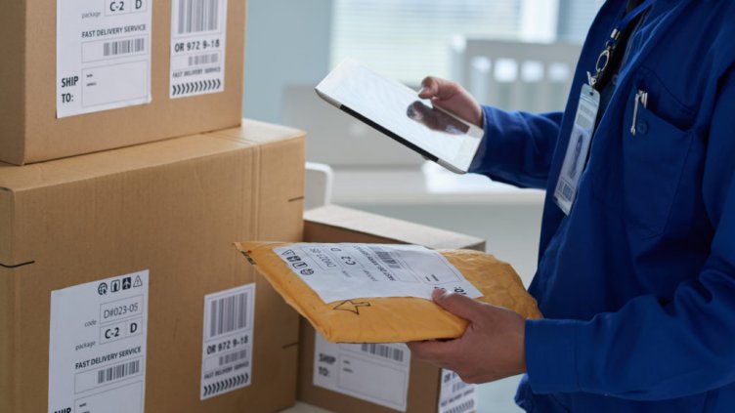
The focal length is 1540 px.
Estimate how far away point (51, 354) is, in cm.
150.6
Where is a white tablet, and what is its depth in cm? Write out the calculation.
Position in the image: (402, 114)
Edge pixels: (327, 75), (474, 155)
Span in pixels = √((474 - 327)² + (155 - 75)²) = 167 px
True span ≈ 18.8 cm
Distance from the camera = focal length · true span / span in pixels = 1540 · 18.8 / 167 = 173.4 cm
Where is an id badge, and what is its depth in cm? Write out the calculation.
Position in the image: (577, 148)
Edge pixels: (562, 210), (591, 87)
Span in pixels = √((591 - 562)² + (210 - 87)²) = 126 px
True span ≈ 13.6 cm
Distance from the camera = focal length · true span / span in pixels = 1540 · 13.6 / 126 = 166.2 cm
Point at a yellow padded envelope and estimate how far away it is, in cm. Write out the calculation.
Position in the image: (391, 309)
Edge pixels: (250, 263), (535, 304)
Span in pixels = √((535 - 250)² + (304 - 263)²) = 288 px
True span ≈ 27.5 cm
Distance from the camera = focal length · true span / span in pixels = 1540 · 27.5 / 288 = 147.0 cm
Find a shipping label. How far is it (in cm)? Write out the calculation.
Position in the image: (373, 270)
Edge pixels: (276, 253), (481, 294)
Span in pixels = √((481 - 276)² + (294 - 253)²) = 209 px
True span ≈ 20.8 cm
Distance from the camera = focal length · true span / span in pixels = 1540 · 20.8 / 209 = 153.3 cm
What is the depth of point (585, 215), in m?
1.547
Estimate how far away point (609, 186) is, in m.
1.538
